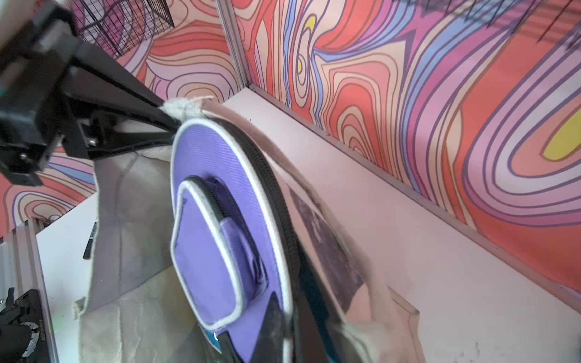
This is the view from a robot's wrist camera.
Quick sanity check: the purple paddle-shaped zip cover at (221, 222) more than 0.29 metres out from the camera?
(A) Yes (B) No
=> (B)
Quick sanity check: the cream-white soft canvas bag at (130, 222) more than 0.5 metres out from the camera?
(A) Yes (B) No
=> (B)
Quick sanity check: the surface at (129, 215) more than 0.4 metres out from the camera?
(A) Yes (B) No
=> (B)
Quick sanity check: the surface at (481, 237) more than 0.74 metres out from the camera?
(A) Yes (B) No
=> (B)
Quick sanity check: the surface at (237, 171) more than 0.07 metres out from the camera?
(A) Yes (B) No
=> (A)
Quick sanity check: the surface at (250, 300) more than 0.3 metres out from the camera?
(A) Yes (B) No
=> (B)
